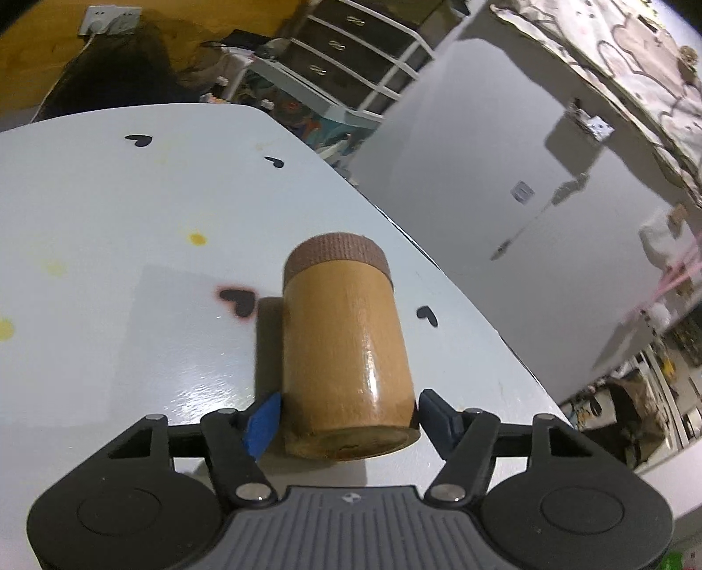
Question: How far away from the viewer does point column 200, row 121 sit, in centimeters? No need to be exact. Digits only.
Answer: 36

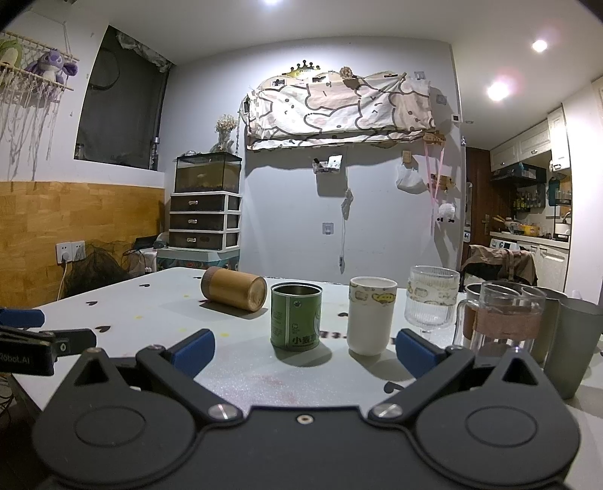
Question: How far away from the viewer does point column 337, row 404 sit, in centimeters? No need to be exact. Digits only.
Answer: 26

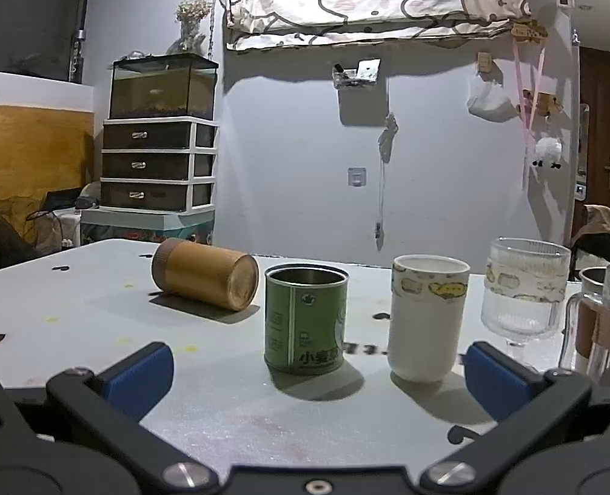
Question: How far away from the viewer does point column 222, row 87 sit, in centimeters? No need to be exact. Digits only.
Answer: 139

